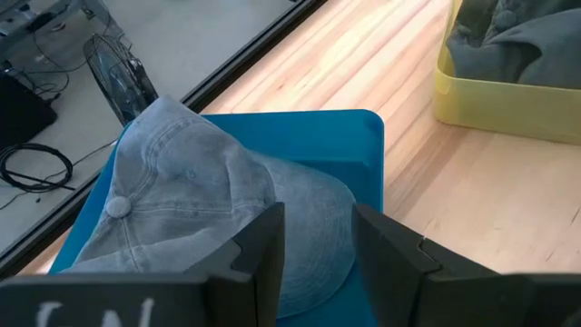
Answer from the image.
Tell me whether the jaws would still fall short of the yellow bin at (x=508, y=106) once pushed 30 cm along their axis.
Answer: Nope
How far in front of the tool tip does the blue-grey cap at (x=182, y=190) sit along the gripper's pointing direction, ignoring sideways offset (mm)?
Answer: Approximately 112 mm
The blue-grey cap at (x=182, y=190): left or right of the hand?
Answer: Left
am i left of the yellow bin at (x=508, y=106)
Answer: Yep
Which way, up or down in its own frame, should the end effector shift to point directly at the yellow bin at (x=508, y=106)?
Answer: Up
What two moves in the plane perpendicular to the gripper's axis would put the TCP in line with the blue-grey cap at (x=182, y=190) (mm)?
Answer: 97 mm left, 40 mm down
